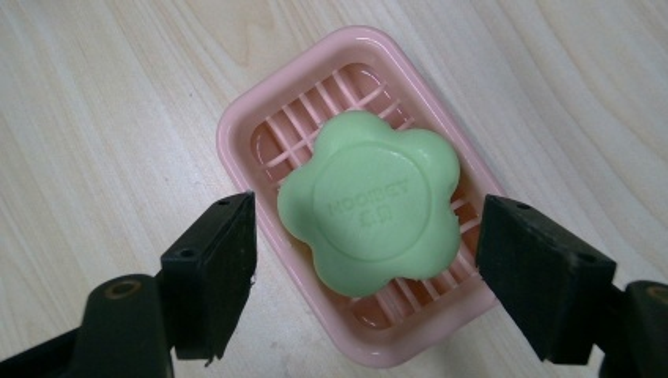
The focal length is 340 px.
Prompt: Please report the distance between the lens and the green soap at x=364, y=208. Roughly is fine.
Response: 11 cm

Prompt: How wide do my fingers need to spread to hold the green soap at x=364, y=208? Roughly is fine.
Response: 6 cm

